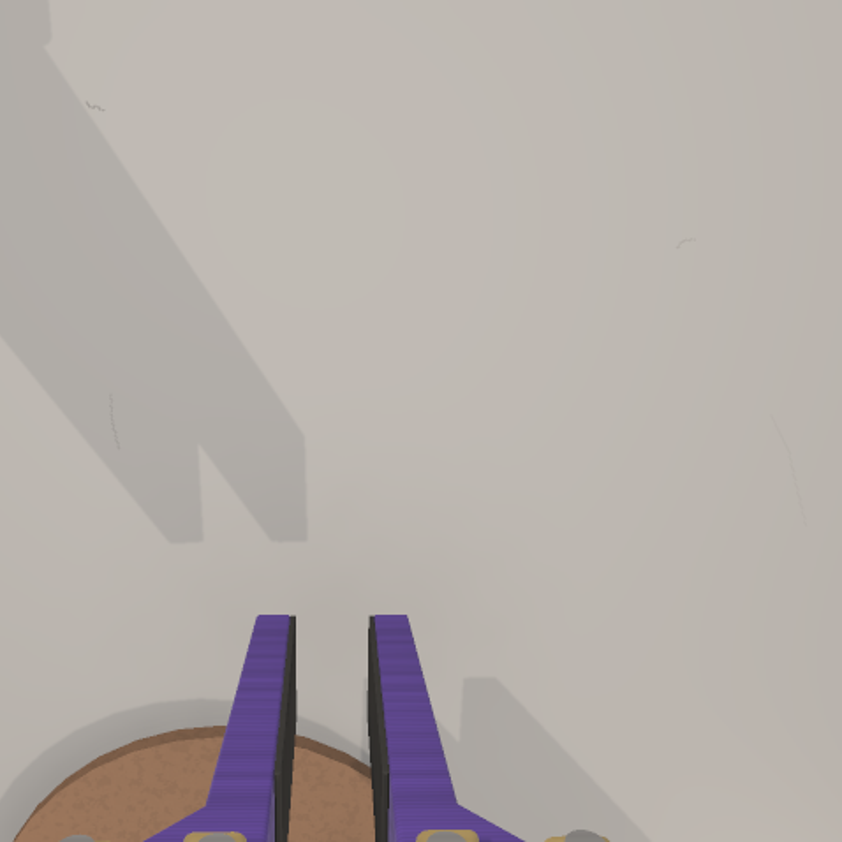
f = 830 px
To point right at the spot at pixel [536, 94], I need to shift 1.4 inches to the right and 3.9 inches up.
To be aimed dead at the spot at pixel [758, 694], I should move in my camera view down.
The off-center distance of the spot at pixel [173, 101] from the gripper centerline is 1.0 inches to the left.
Horizontally, the spot at pixel [758, 694] is offset from the gripper to the right.
The fingertips would draw even with the spot at pixel [758, 694] after a forward move of 0.7 inches.
Ignoring sideways offset, the spot at pixel [173, 101] is ahead of the fingertips along the gripper's axis by 0.8 inches.
